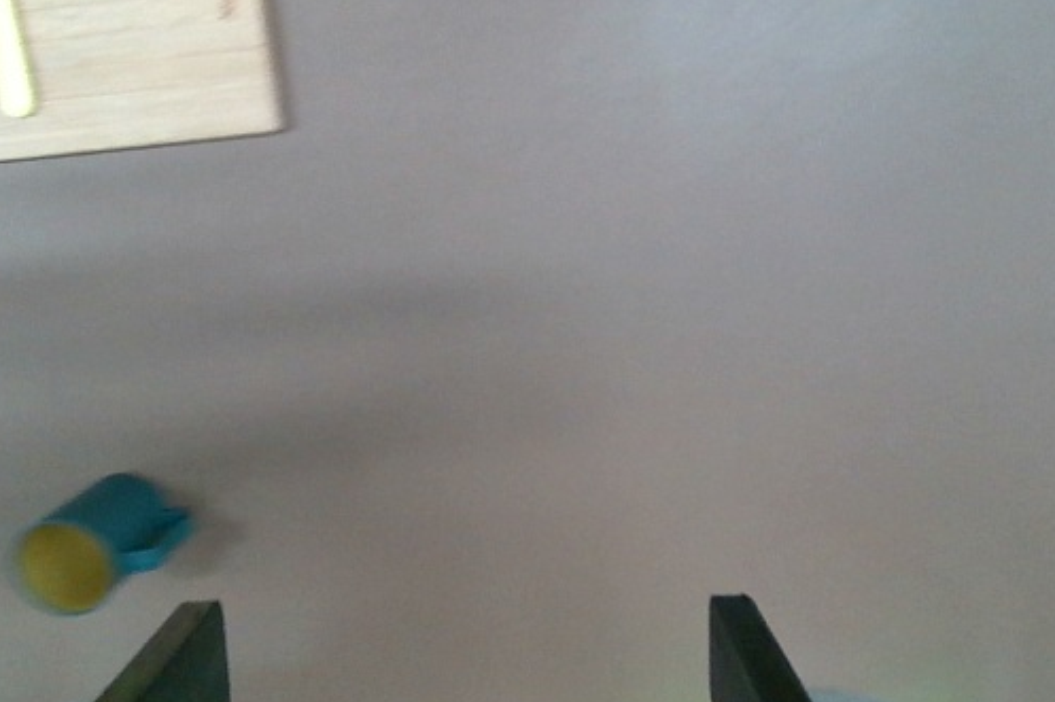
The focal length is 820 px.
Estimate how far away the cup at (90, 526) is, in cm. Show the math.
Actual size: about 7.8 cm
Endpoints: (72, 498), (125, 578)
Size in pixels = sqrt((125 - 72)^2 + (578 - 498)^2) = 96 px
Depth = focal length * actual size / size in pixels = 820 * 7.8 / 96 = 66.6 cm
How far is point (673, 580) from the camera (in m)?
0.70
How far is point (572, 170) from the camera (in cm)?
63.6
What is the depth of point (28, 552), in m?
0.62
